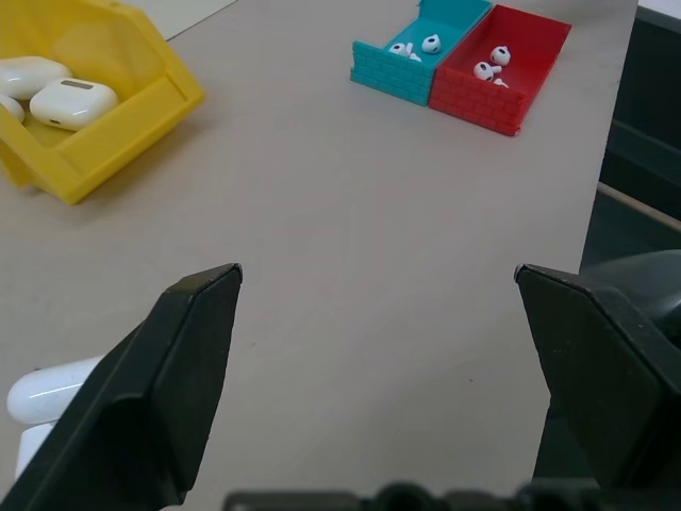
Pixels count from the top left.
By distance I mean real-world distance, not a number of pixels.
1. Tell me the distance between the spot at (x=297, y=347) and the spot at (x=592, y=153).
0.257 meters
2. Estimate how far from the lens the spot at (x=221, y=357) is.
0.084 meters
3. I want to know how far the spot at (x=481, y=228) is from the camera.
0.258 meters
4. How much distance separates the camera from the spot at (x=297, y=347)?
0.205 meters
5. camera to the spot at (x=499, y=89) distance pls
0.300 meters
